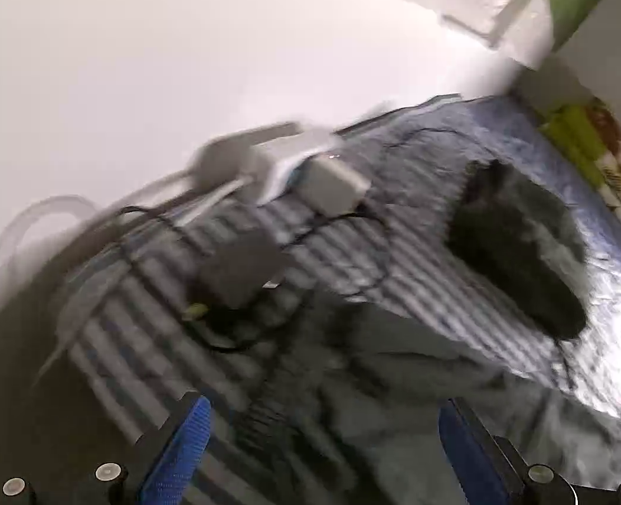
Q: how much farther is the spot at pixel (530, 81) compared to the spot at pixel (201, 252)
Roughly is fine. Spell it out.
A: Ninety centimetres.
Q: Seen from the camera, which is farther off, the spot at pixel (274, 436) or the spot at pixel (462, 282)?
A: The spot at pixel (462, 282).
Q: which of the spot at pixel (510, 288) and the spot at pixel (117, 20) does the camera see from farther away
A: The spot at pixel (510, 288).
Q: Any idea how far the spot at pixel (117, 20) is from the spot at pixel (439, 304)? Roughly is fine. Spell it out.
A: Thirty-four centimetres.
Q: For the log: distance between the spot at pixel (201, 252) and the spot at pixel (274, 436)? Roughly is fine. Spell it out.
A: Fifteen centimetres.
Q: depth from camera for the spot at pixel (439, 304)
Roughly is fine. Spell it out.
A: Thirty-three centimetres.
